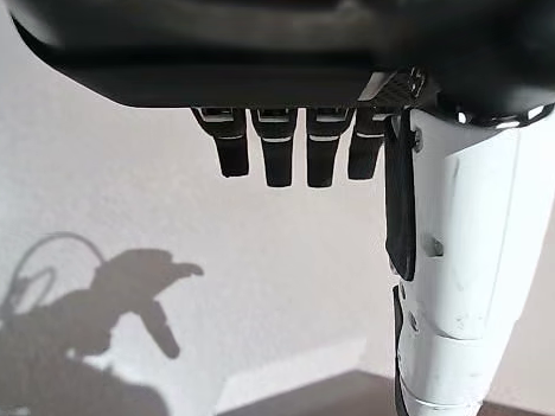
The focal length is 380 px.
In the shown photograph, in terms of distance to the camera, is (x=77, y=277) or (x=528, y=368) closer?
(x=77, y=277)

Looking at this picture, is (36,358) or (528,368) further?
(528,368)

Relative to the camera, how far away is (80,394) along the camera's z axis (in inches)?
19.58

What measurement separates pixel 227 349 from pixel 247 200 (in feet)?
0.83

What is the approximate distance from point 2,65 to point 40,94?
0.06 meters

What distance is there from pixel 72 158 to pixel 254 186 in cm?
28.8

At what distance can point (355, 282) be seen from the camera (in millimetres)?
738

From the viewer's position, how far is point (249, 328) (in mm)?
618

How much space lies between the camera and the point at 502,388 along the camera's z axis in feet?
2.71

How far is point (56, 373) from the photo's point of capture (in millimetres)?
494

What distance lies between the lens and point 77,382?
19.69 inches

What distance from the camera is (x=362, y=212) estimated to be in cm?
80.8

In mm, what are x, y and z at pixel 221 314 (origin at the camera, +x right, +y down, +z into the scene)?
(-87, 167, 607)

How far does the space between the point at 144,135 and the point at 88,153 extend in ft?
0.29

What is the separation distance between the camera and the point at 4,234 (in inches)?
20.60

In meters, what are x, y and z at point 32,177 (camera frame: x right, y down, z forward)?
(-0.341, -0.043, 0.563)

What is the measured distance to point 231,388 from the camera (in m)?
0.58

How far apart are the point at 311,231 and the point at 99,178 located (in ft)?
1.22

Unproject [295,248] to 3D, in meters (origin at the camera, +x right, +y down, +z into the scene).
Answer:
(0.035, 0.075, 0.707)

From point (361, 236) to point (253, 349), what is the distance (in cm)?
32.0
